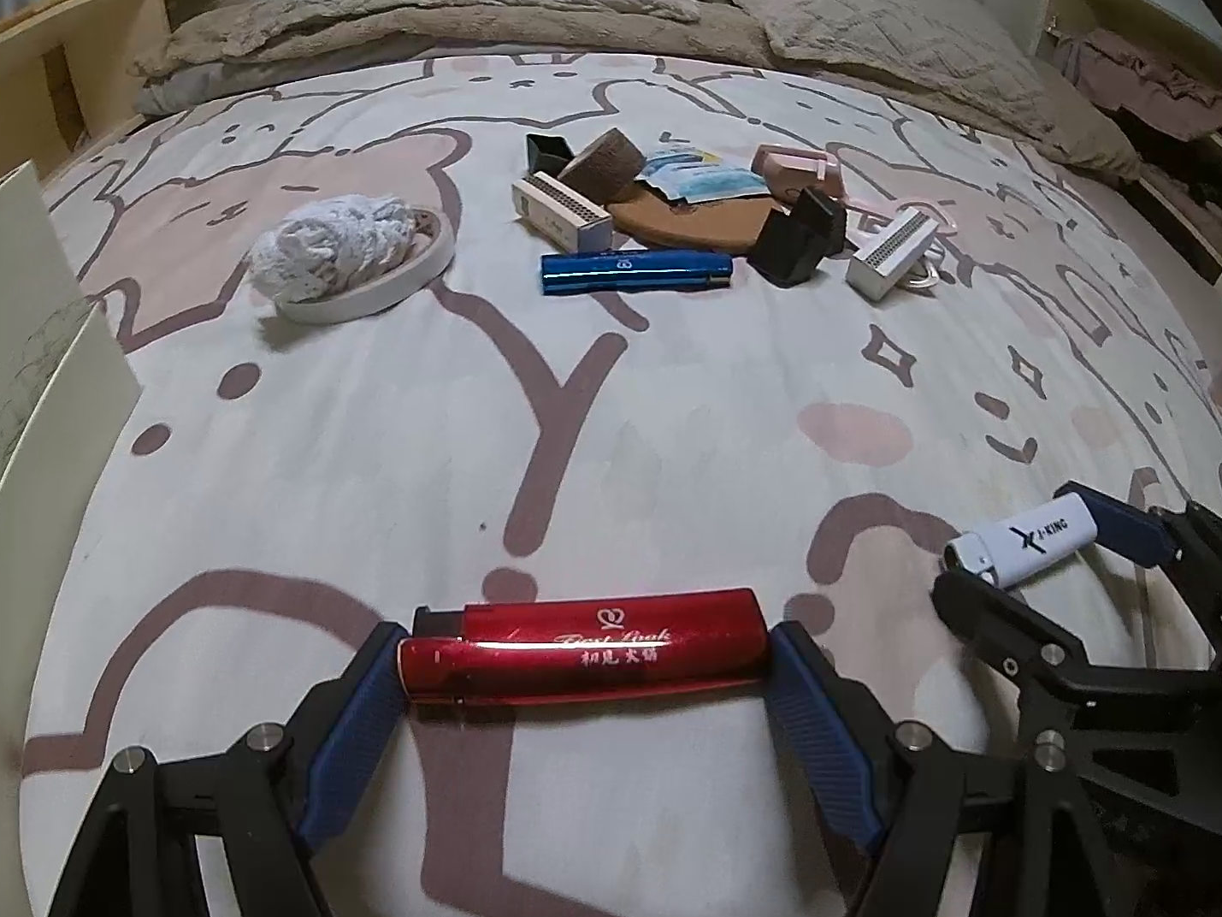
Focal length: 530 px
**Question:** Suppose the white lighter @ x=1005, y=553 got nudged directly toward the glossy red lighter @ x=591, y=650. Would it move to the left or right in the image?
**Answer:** left

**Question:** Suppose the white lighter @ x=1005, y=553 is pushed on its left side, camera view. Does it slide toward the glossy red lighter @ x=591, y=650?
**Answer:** no

